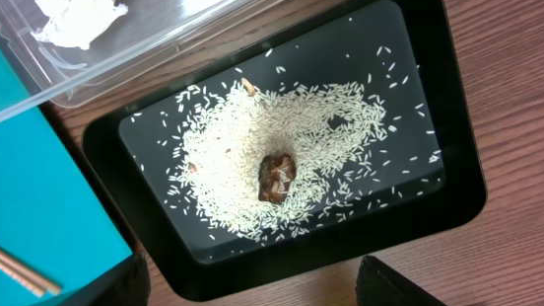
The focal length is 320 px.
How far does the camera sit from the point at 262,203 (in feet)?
0.960

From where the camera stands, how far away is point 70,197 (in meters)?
0.298

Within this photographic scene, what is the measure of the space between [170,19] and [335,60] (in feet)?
0.428

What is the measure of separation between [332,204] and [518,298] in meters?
0.215

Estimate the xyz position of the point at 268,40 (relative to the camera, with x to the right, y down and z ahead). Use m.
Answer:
(-0.003, -0.085, 0.245)

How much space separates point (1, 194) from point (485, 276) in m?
0.483

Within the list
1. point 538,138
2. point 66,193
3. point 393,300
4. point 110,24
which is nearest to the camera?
point 393,300

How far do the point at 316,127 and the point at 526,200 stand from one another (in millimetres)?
197

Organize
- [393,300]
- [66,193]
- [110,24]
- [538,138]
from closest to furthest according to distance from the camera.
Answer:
[393,300] < [110,24] < [538,138] < [66,193]

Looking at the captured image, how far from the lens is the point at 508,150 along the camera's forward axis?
276 millimetres

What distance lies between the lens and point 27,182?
29.3 centimetres

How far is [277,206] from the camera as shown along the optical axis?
295mm

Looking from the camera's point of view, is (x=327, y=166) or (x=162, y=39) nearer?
(x=162, y=39)

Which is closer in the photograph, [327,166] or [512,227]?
[327,166]

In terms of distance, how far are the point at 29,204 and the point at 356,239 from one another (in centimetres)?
31.8

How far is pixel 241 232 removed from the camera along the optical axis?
1.004 feet

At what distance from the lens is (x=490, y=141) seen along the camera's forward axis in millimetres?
273

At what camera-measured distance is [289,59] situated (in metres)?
0.250

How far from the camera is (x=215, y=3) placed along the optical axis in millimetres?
235

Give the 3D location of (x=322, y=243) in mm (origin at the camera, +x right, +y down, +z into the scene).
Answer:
(46, 82, 295)

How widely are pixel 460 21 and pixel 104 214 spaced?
336 millimetres

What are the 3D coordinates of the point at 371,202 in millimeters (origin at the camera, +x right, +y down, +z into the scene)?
(88, 45, 293)

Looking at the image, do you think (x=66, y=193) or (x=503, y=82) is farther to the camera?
(x=66, y=193)
